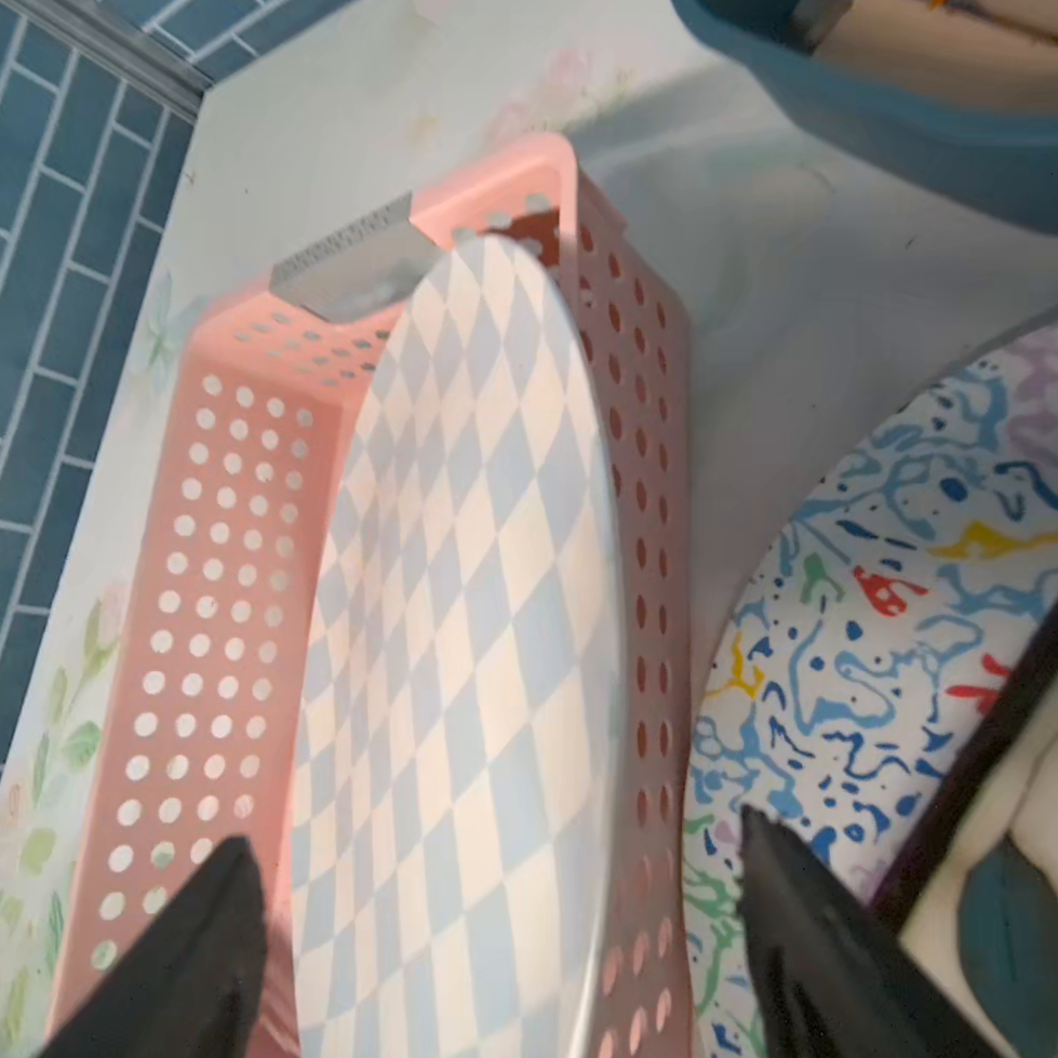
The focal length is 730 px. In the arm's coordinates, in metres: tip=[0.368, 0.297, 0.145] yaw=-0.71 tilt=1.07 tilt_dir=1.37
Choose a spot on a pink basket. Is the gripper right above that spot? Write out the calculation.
Pink basket: pixel (198, 747)
Where the gripper would land: (820, 828)
Gap right in the image ≈ -0.237 m
Gap up in the image ≈ 0.020 m
Image right, in the arm's axes = (cos(yaw), sin(yaw)) = (cos(-0.71), sin(-0.71)) = (0.758, -0.652)
Image up, in the arm's axes = (-sin(yaw), cos(yaw)) = (0.652, 0.758)
Move = gap right × image right + gap up × image up = -0.237 × (0.758, -0.652) + 0.020 × (0.652, 0.758) = (-0.167, 0.170) m
Goal = tip + move = (0.368, 0.297) + (-0.167, 0.170) = (0.201, 0.467) m
Distance to move = √((-0.167)² + 0.170²) = 0.238 m
Lined up (within 0.02 m)? 0.238 ≥ 0.02, so no
